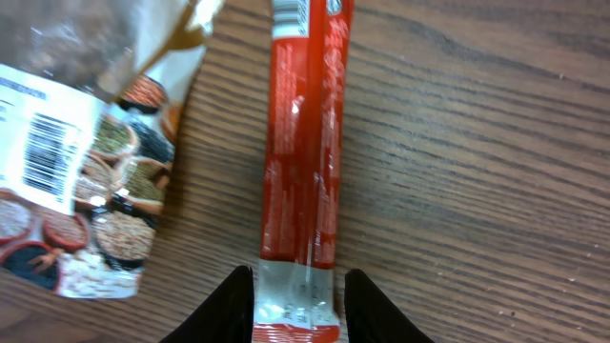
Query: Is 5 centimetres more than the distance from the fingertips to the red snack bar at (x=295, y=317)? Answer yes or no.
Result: yes
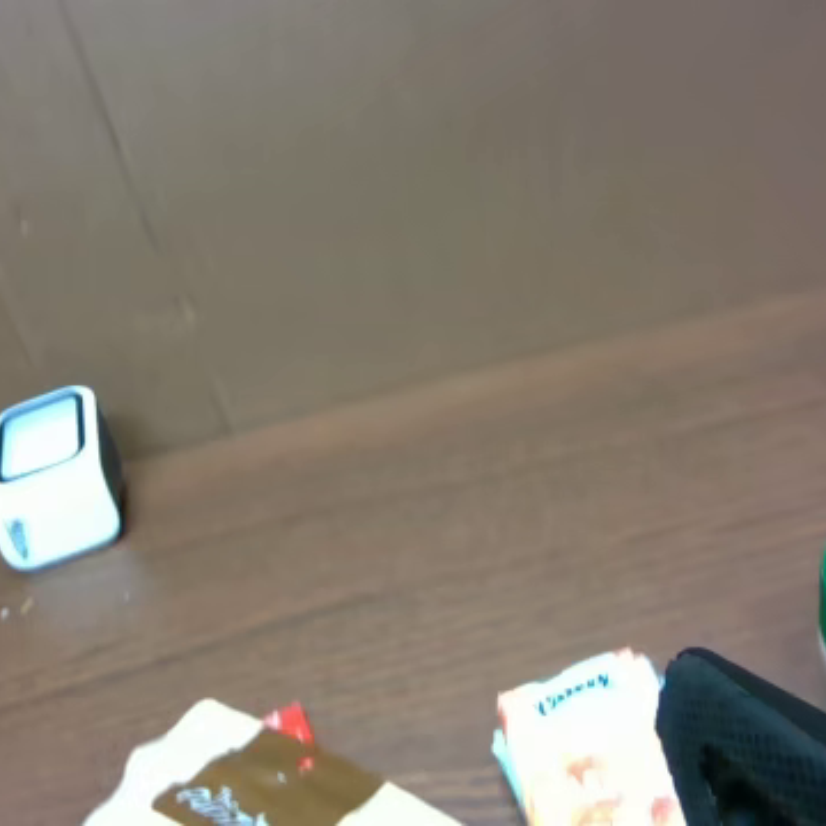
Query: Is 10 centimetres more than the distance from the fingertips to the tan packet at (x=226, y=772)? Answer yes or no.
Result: no
